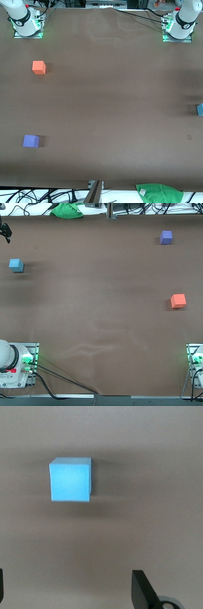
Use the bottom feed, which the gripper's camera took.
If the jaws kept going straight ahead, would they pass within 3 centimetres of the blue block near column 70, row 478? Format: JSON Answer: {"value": false}
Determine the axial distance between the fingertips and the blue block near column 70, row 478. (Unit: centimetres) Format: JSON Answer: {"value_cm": 19.0}
